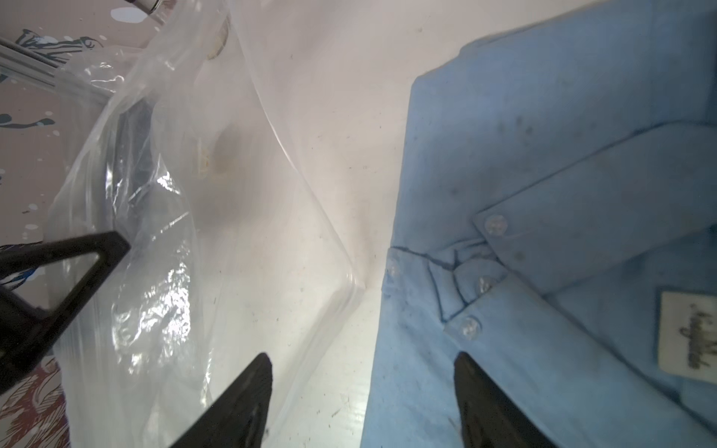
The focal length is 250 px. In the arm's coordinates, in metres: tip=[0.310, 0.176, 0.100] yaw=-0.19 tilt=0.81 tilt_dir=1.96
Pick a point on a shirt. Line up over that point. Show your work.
Shirt: pixel (556, 207)
Going straight down, the gripper lands at: (418, 328)
Gap right in the picture ≈ 0.077 m
Gap up in the picture ≈ 0.065 m
Picture right, in the arm's axes = (cos(yaw), sin(yaw)) = (cos(-0.19), sin(-0.19)) = (0.982, -0.189)
Picture up, in the arm's axes = (-sin(yaw), cos(yaw)) = (0.189, 0.982)
Move = gap right · picture right + gap up · picture up = 0.077 · (0.982, -0.189) + 0.065 · (0.189, 0.982) = (0.088, 0.049) m
Target = tip + move = (0.310, 0.176) + (0.088, 0.049) = (0.398, 0.225) m
Distance to move = √(0.088² + 0.049²) = 0.101 m
Lined up to begin with (within 0.02 m)? 0.101 ≥ 0.02, so no
